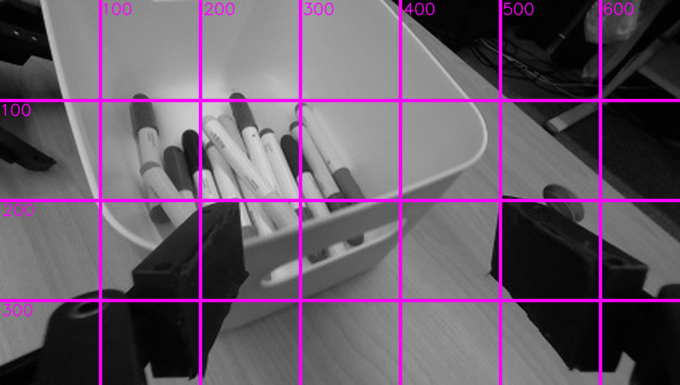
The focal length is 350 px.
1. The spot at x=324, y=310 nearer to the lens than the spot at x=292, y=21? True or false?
True.
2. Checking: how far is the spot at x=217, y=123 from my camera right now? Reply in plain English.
From where the picture was taken, the spot at x=217, y=123 is about 28.4 cm away.
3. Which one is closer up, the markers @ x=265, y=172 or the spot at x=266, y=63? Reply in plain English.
Checking the markers @ x=265, y=172 against the spot at x=266, y=63, the one with less depth is the markers @ x=265, y=172.
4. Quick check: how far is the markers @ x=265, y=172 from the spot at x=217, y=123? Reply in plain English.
From the markers @ x=265, y=172 to the spot at x=217, y=123 it is 5.5 cm.
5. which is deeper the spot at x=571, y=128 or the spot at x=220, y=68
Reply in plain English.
Of the spot at x=571, y=128 and the spot at x=220, y=68, the more remote from the camera is the spot at x=571, y=128.
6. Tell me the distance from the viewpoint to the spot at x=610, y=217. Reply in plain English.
Measured from the camera, the spot at x=610, y=217 is 38.4 cm away.
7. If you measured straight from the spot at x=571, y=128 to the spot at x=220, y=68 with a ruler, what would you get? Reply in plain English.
The distance of the spot at x=571, y=128 from the spot at x=220, y=68 is about 175.9 cm.
